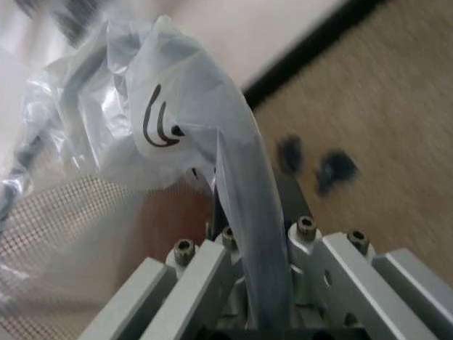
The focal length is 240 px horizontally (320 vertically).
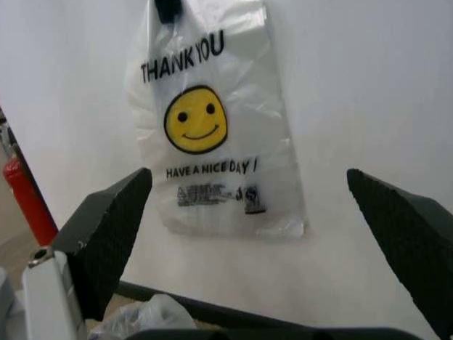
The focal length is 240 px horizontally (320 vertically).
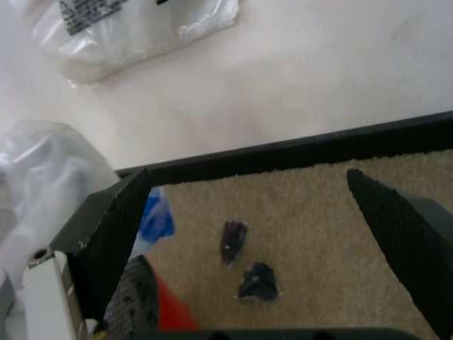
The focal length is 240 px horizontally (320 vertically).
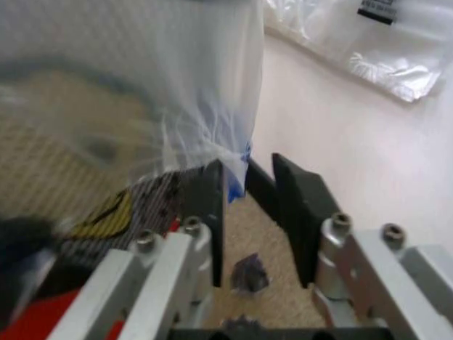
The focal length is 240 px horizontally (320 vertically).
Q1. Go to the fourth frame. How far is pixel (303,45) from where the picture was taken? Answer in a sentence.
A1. The camera depth at pixel (303,45) is 33.7 centimeters.

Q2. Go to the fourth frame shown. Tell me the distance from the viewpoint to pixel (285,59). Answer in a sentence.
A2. The photo places pixel (285,59) at a depth of 37.1 centimeters.

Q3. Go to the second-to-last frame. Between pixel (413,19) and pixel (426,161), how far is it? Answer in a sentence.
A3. The vector from pixel (426,161) to pixel (413,19) has a length of 16.4 centimeters.

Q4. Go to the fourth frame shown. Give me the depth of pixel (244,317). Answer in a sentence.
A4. Judging by eye, pixel (244,317) is 30.1 centimeters from the camera.

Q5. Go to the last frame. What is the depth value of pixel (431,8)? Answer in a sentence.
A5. The depth of pixel (431,8) is 23.4 centimeters.

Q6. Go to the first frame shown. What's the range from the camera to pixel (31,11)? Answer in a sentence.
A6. Measured from the camera, pixel (31,11) is 28.3 centimeters away.

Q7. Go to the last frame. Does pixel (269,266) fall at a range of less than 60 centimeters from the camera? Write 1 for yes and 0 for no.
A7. 1

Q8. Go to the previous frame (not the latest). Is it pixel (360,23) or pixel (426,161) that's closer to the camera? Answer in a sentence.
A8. Weighing pixel (360,23) against pixel (426,161) for camera distance, the nearer is pixel (360,23).

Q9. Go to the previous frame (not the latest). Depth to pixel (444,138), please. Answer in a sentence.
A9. Looking through the camera, pixel (444,138) is about 33.0 centimeters away.

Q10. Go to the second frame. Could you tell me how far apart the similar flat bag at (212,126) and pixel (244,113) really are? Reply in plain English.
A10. Straight-line distance, the similar flat bag at (212,126) to pixel (244,113): 6.1 centimeters.

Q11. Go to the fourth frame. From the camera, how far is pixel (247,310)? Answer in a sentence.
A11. Measured from the camera, pixel (247,310) is 30.7 centimeters away.

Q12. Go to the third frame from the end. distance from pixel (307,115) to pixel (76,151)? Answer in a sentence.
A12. Measured in 3D, the distance from pixel (307,115) to pixel (76,151) is 61.8 centimeters.

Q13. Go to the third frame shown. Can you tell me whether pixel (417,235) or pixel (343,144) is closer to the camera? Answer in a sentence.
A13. Of pixel (343,144) and pixel (417,235), the one nearer the lens is pixel (417,235).

